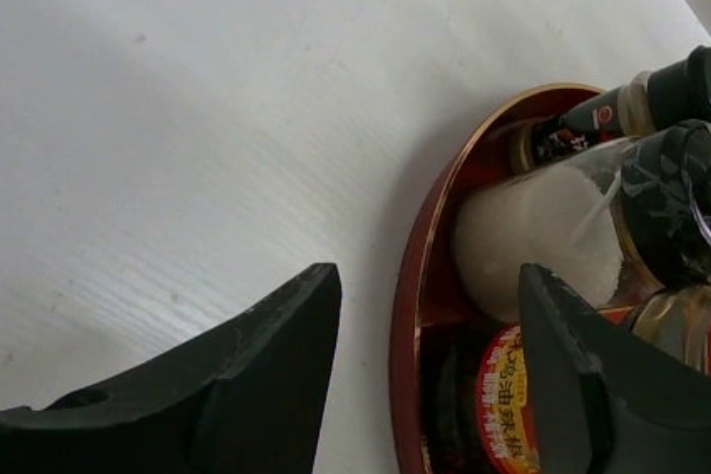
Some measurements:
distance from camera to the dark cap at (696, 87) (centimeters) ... 25.6
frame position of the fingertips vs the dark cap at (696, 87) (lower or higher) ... lower
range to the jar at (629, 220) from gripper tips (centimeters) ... 9.6
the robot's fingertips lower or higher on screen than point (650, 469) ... higher
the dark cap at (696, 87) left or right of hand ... right
